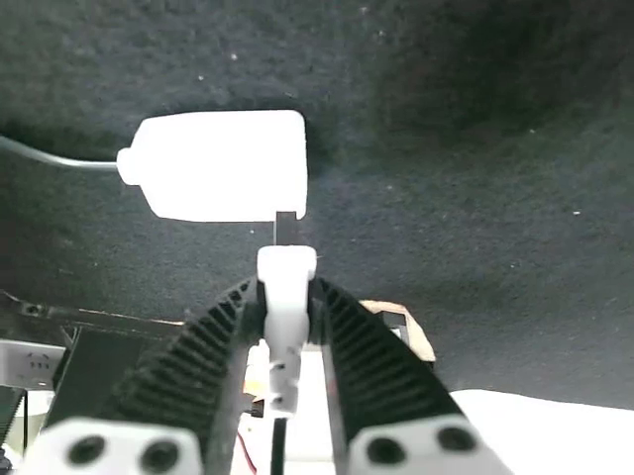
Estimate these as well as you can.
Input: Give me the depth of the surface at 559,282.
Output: It's 0.197 m away.
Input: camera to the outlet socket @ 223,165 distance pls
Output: Approximately 0.126 m.
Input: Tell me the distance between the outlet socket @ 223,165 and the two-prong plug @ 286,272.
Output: Straight line: 0.035 m.
